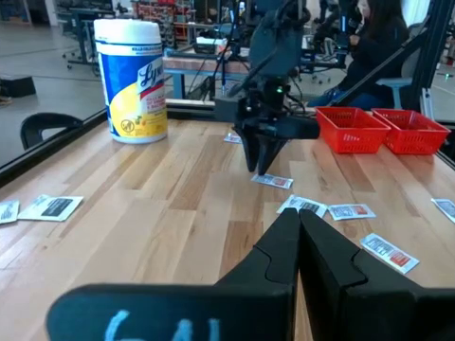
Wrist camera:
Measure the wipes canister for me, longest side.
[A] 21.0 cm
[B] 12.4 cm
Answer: A
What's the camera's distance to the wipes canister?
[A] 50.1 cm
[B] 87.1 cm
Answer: A
